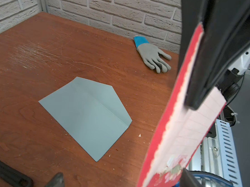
Along the gripper's pointing direction, how far is the fingertip plane from the envelope at column 83, row 114? Use cm.
Answer:
about 27 centimeters
Is the envelope at column 83, row 114 right of the gripper or left of it?
Answer:
left
